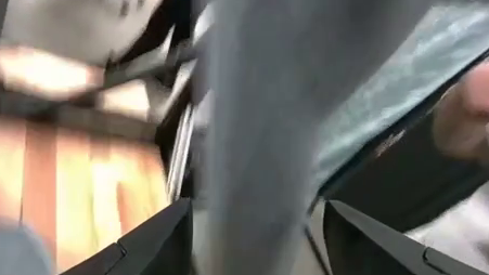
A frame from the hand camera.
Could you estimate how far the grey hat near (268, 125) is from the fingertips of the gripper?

3.2 centimeters.

